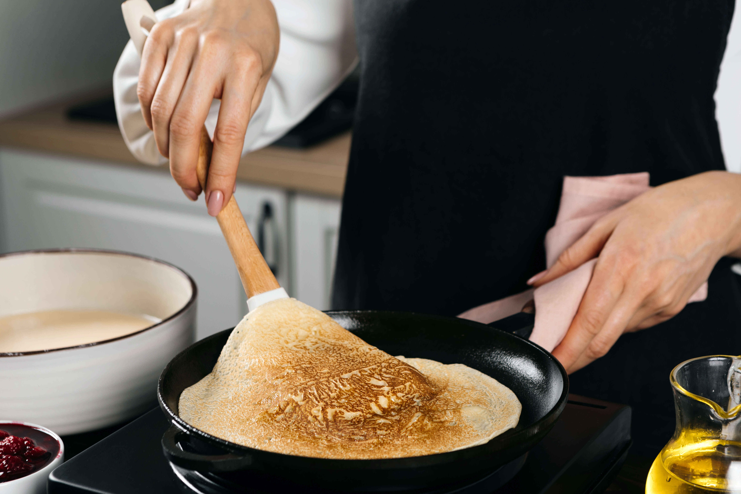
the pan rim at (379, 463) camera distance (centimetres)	58
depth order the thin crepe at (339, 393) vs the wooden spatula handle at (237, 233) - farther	wooden spatula handle
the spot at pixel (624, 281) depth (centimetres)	82
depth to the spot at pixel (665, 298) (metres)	0.84
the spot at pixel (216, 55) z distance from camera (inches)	31
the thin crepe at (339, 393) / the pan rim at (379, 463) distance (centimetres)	10
